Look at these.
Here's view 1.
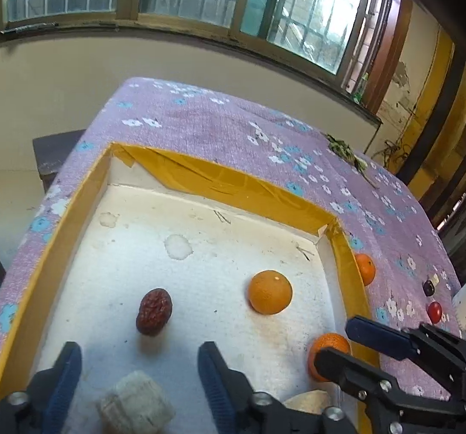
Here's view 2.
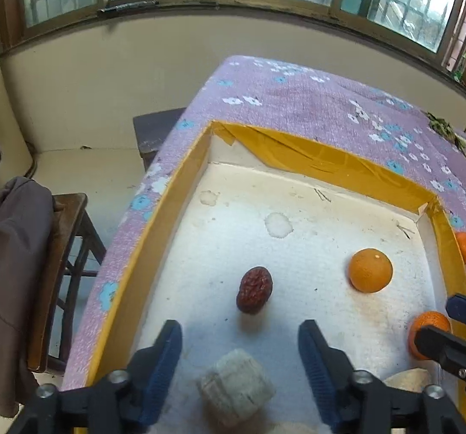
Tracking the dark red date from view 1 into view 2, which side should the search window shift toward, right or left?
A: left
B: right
B
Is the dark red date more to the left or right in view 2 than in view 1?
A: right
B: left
A
